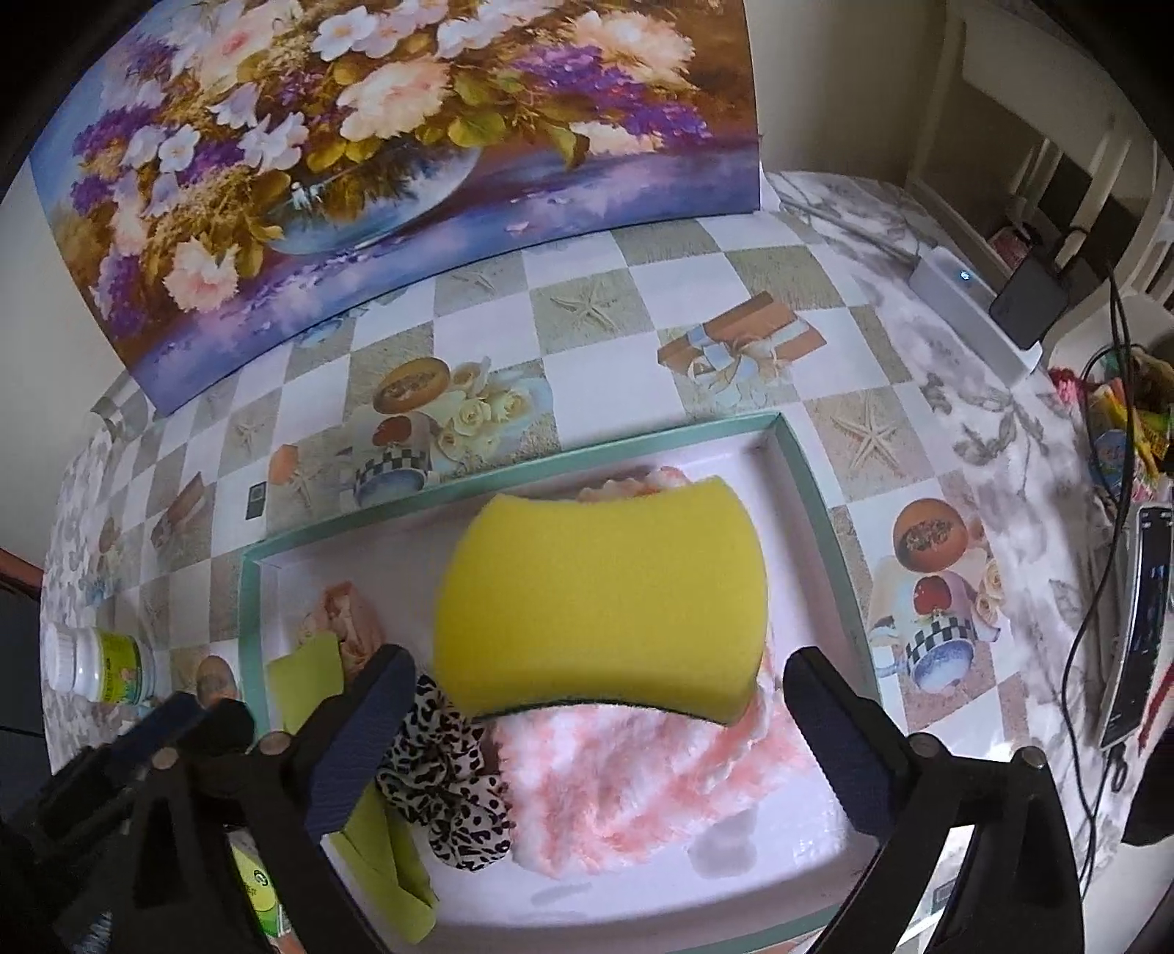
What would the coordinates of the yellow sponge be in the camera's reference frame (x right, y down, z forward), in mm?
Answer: (2, 25, 127)
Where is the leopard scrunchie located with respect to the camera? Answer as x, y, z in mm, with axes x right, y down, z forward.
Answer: (-59, 109, 152)
